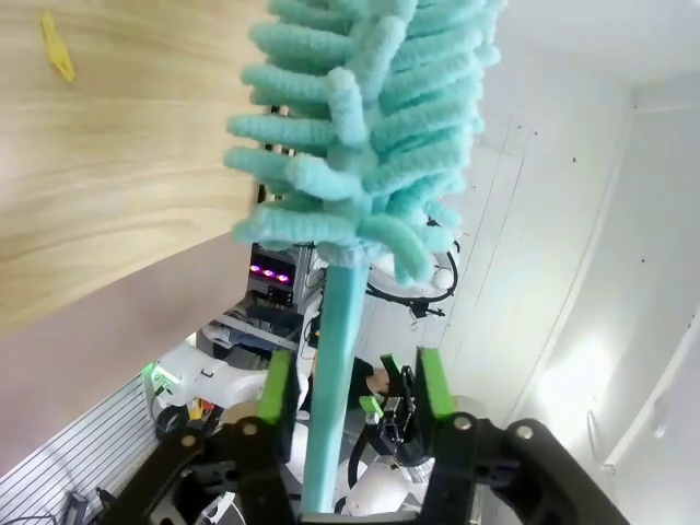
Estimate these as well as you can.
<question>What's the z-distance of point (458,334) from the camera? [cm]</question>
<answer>Estimated at 366.1 cm.</answer>
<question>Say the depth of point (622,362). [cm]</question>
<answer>208.1 cm or so.</answer>
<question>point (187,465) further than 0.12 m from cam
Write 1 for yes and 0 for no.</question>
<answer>0</answer>
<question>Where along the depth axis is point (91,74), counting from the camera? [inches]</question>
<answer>4.6 in or so.</answer>
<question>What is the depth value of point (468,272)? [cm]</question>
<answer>Its depth is about 342.7 cm.</answer>
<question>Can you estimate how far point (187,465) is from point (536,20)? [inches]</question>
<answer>Estimated: 115.8 in.</answer>
